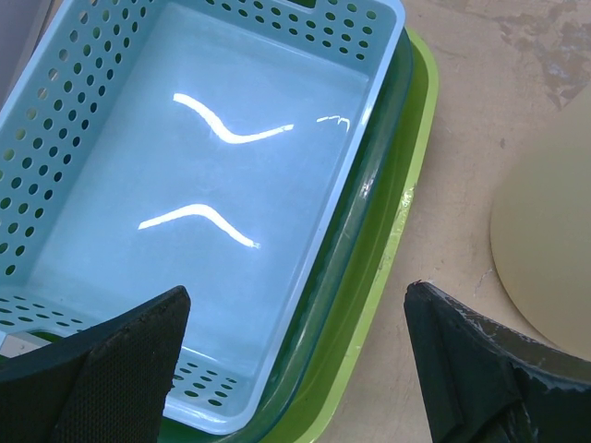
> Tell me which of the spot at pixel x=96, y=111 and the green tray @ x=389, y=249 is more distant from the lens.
The spot at pixel x=96, y=111
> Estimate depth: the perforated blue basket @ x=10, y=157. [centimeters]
26.8 cm
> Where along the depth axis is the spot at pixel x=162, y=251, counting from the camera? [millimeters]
319 mm
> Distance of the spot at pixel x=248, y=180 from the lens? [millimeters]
328 mm
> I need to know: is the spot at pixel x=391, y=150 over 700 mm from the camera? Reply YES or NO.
NO
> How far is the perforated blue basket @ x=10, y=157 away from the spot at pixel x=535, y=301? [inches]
15.2 in
